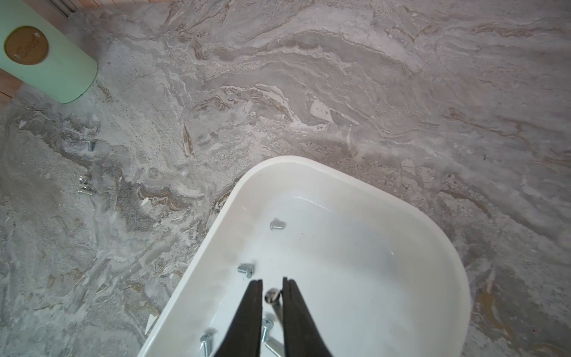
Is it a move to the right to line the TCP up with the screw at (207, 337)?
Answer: Nope.
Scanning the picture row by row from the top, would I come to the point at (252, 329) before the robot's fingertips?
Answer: Nope.
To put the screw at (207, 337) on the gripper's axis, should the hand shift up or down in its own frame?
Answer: The gripper should go down.
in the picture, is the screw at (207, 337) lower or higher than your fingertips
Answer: The screw at (207, 337) is lower in the picture.
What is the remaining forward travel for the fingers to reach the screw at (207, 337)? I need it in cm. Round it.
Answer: About 4 centimetres along the axis.
